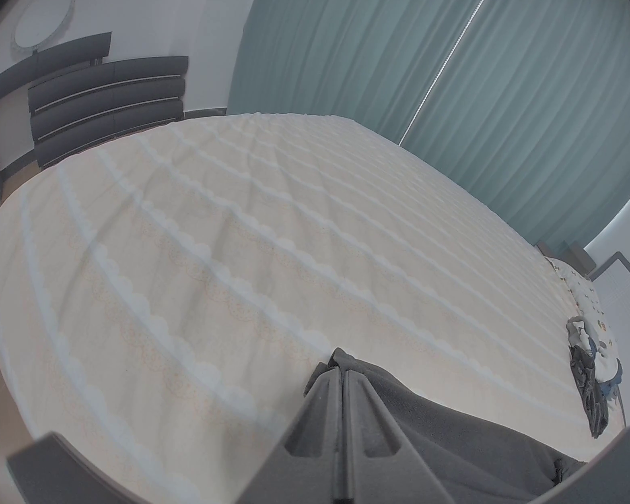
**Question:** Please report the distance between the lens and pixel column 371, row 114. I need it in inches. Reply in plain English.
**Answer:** Around 51.0 inches.

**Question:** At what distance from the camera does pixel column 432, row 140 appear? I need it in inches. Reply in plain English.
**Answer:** It's roughly 46.8 inches from the lens.

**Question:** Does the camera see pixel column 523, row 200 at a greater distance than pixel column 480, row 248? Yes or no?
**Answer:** yes

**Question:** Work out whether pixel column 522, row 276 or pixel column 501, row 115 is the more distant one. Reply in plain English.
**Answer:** Probably pixel column 501, row 115.

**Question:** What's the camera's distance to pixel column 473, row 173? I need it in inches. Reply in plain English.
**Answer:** Its depth is about 45.2 inches.

